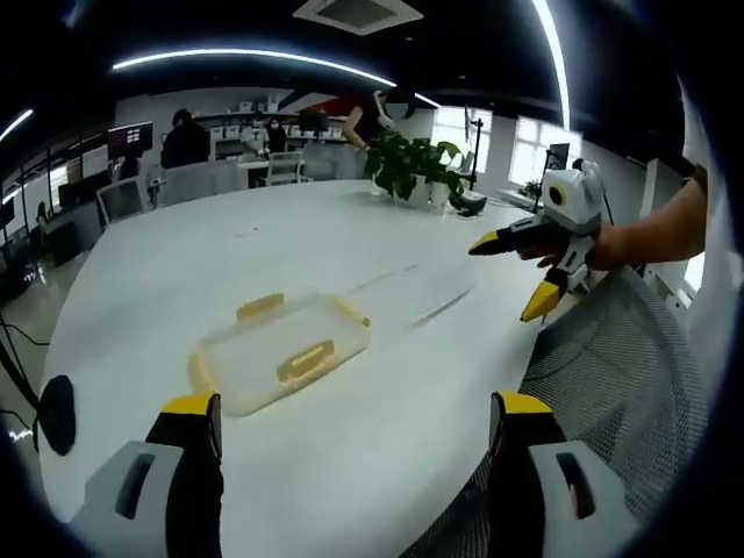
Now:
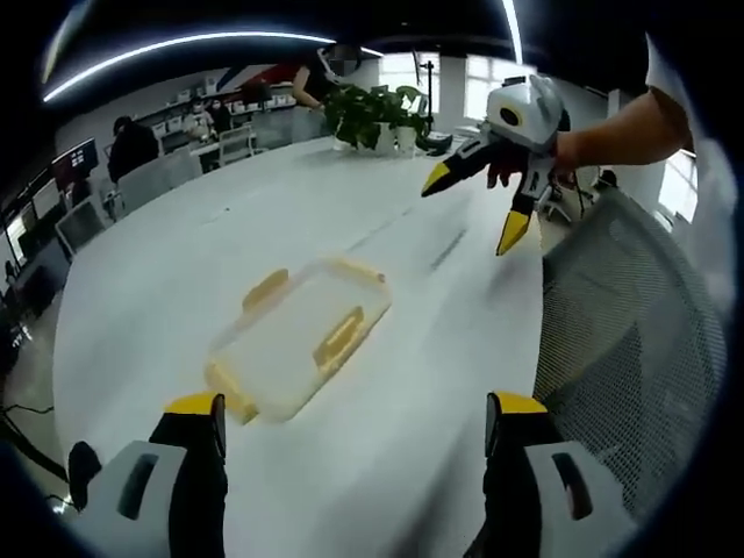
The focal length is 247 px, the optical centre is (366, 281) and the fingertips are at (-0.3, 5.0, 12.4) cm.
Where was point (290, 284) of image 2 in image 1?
[283, 309]
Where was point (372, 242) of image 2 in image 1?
[370, 288]
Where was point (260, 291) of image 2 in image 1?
[255, 307]
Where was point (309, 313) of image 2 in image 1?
[291, 337]
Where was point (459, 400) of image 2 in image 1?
[413, 445]
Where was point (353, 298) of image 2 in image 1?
[330, 332]
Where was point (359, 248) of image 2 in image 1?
[360, 290]
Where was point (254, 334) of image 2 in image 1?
[239, 342]
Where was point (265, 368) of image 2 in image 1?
[237, 371]
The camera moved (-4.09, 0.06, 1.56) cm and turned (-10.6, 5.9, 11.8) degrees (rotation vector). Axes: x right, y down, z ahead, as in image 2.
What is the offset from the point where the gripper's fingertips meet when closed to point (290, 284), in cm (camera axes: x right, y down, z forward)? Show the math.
Match in image 1: (283, 309)
Lens distortion: small
Corrected for the turn = (283, 309) rotated by (10.6, -5.9, -11.8) degrees = (258, 283)
Disparity in x = 258 − 290 = -32 px
Pixels from centre = 258 − 366 = -108 px
Depth = (focal length × move right − pixels from centre × move ahead) / disparity = (247 × (-4.09) − (-108) × 1.56) / (-32) = (-1010.23 − (-168.48)) / (-32) = -841.75 / (-32) = 26.3 cm
Right of the camera ≈ -8.5 cm
Down from the camera ≈ 0.3 cm
From the fingertips = (right, down, depth) − fingertips = (-8.5, 0.3, 26.3) − (-0.3, 5.0, 12.4) = (-8.2, -4.7, 13.9) cm
Is that point where the fingertips would close? no
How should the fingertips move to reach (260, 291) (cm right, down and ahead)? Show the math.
Match in image 1: (255, 307)
Lens distortion: too large to triangulate
Depth by eye ≈ 22.2 cm
Right of the camera ≈ -10.2 cm
Down from the camera ≈ 1.0 cm
From the fingertips = (right, down, depth) − fingertips = (-10.2, 1.0, 22.2) − (-0.3, 5.0, 12.4) = (-9.9, -4.0, 9.8) cm
Is that point where the fingertips would close? no
